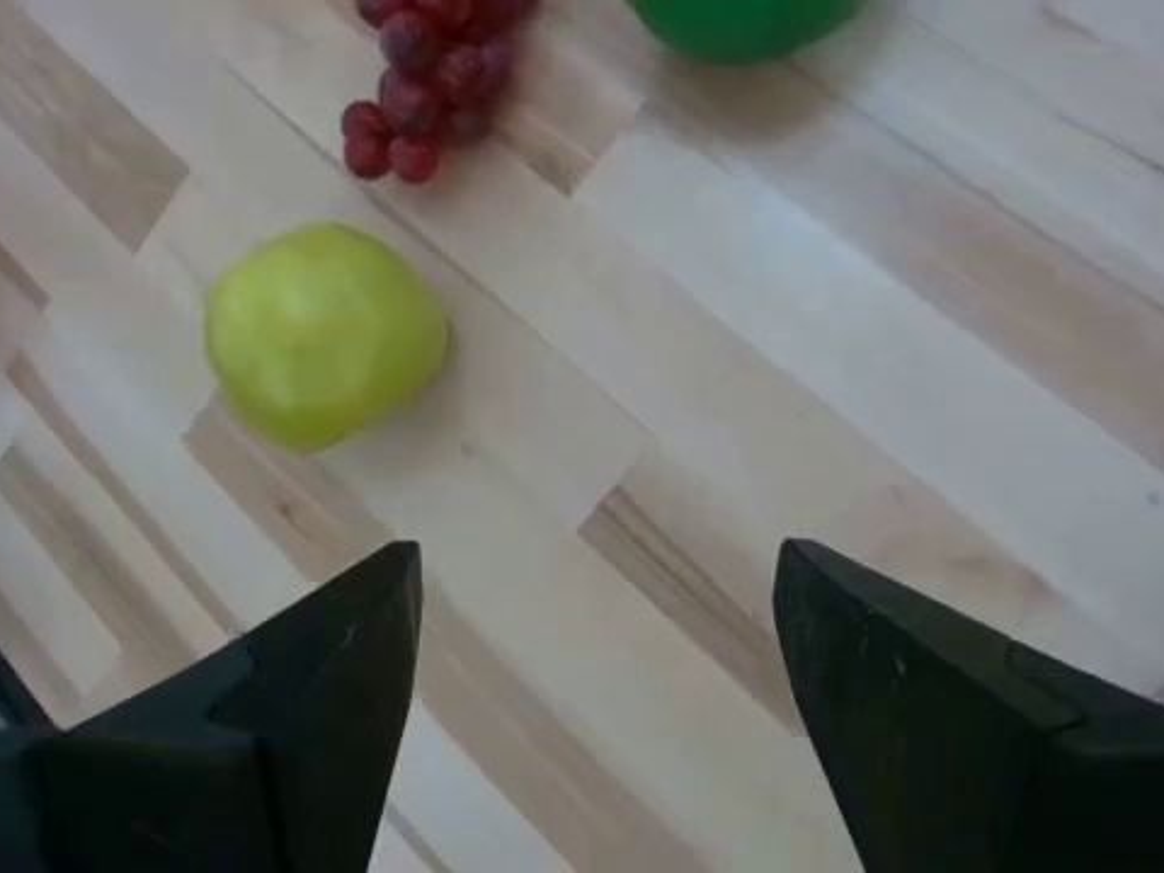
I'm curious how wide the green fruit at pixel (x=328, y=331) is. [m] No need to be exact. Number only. 0.07
